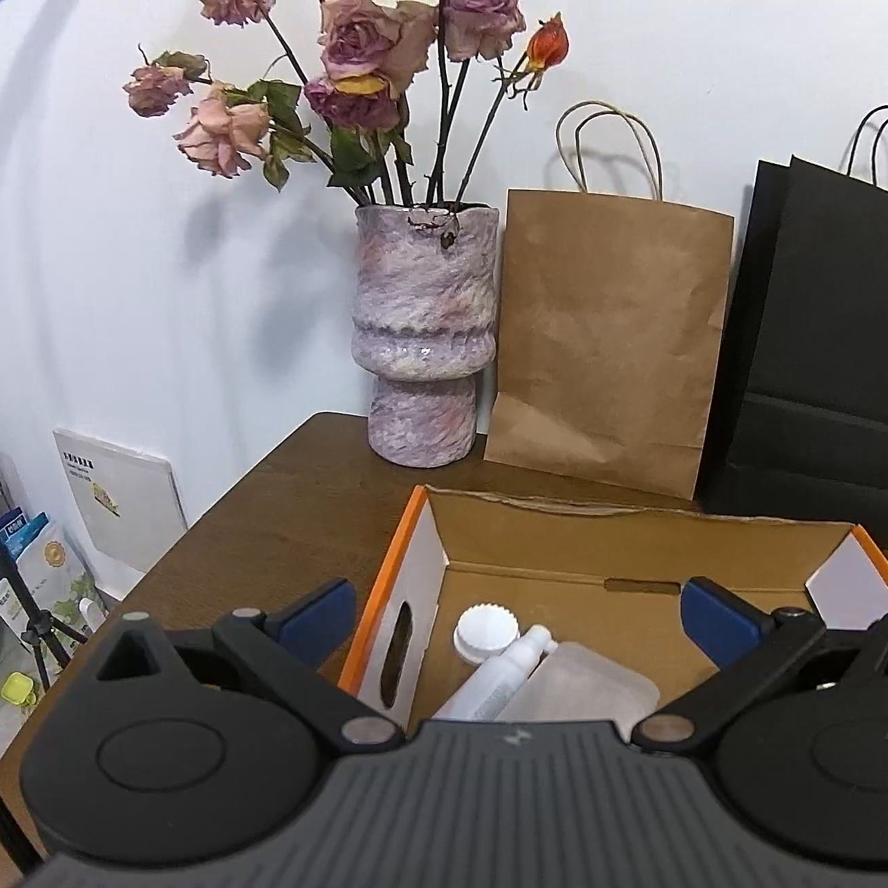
Pushing the brown paper bag @ x=615, y=288 from its left side in the image, would it travel toward the edge or the middle of the photo?
Answer:
the edge
If you counted objects on each side of the photo's vertical midline, which side's count, left or right, would leave out the cardboard box @ x=596, y=572?
Answer:
left
